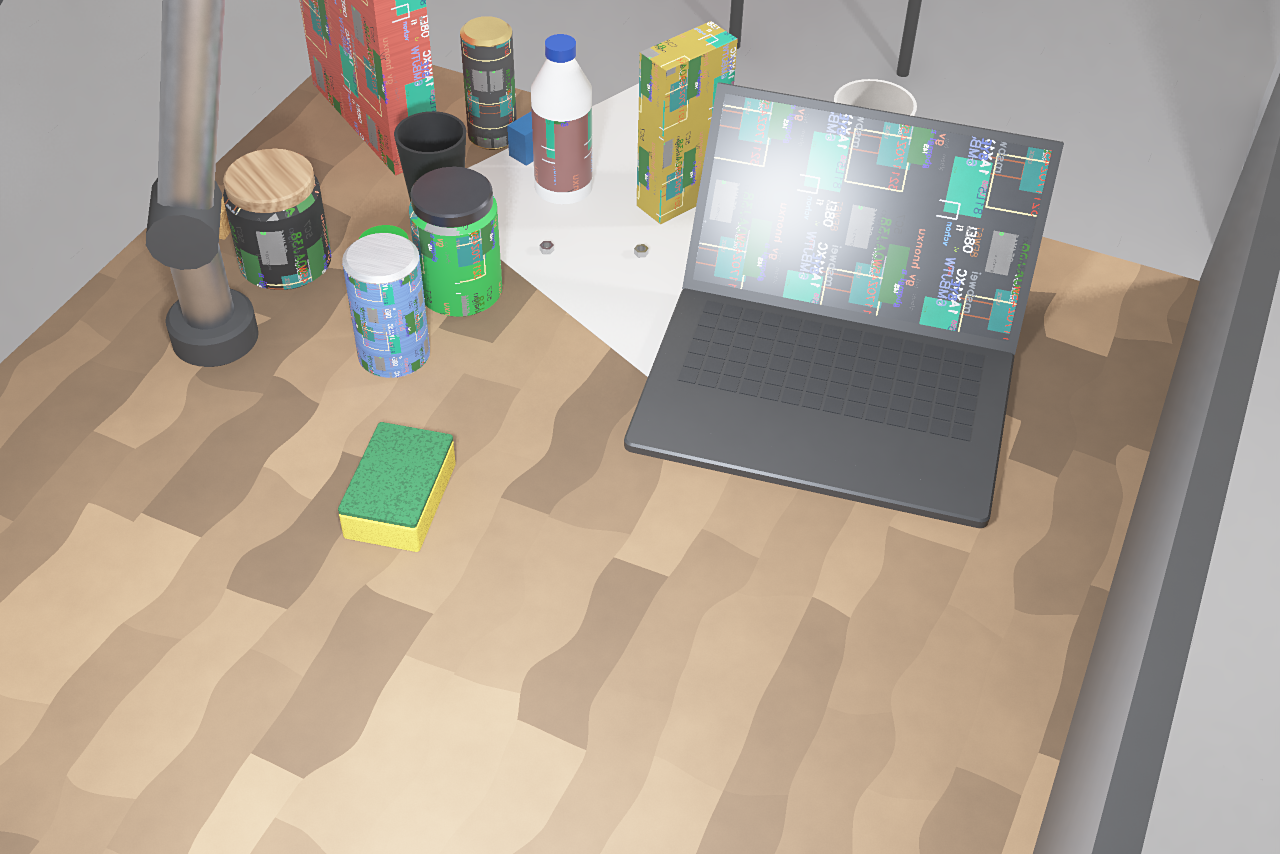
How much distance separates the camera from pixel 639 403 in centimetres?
132.5

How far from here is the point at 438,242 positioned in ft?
4.41

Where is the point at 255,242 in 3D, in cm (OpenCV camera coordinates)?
(-35.8, -17.2, 138.8)

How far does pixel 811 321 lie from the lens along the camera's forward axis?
140.1cm

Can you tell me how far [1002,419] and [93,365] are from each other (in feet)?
2.70

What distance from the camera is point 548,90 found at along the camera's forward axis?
4.740 ft

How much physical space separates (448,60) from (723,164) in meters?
2.03

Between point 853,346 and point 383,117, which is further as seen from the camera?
point 383,117

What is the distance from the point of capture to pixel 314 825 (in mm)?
1052

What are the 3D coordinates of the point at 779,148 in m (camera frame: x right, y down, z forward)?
(0.129, -0.258, 1.383)

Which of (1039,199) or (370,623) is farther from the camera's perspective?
(1039,199)

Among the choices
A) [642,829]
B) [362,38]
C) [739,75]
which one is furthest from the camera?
[739,75]

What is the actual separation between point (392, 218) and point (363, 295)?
0.25 metres

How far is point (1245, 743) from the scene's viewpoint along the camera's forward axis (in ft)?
7.01

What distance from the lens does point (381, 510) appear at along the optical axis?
47.32 inches

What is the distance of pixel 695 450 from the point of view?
128.7cm

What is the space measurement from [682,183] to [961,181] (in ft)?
0.94
